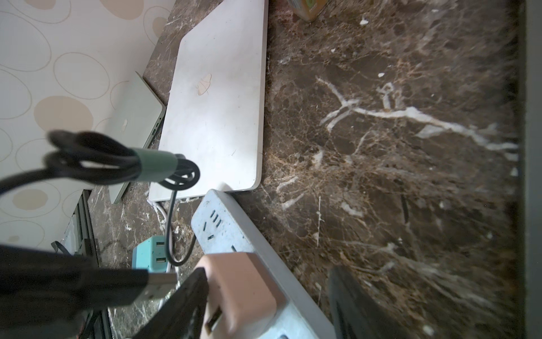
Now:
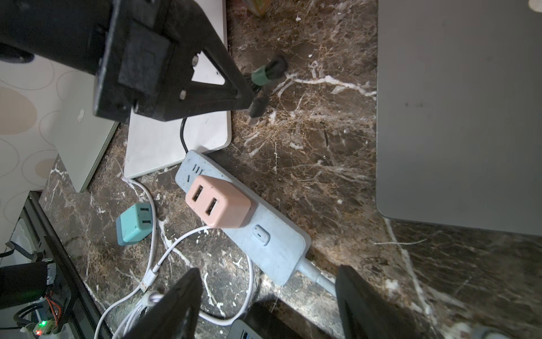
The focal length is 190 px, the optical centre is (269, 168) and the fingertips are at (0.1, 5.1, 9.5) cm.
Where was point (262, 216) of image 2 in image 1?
[293, 325]
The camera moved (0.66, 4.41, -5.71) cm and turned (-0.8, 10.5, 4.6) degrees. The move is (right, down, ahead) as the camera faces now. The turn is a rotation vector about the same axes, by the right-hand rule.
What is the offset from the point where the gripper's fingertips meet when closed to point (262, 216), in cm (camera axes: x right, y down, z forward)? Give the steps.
In image 1: (293, 325)
Lens distortion: small
Corrected for the turn = (293, 325) rotated by (0.8, -10.5, -4.6) degrees = (270, 318)
Parallax in y = 318 - 216 = 102 px
Pixels from centre = 318 - 168 = 150 px
Depth = (focal length * move down - pixels from centre * move ahead) / parallax = (190 * 4.41 - 150 * (-5.71)) / 102 = (837.9 - (-856.5)) / 102 = 1694.4 / 102 = 16.6 cm
Right of the camera: about -0.6 cm
Down from the camera: about 4.0 cm
Offset = (right, down, depth) - fingertips = (-0.6, 4.0, 16.6) - (0.1, 5.1, 9.5) = (-0.7, -1.1, 7.1) cm
Would closing now pinch that exact spot? no
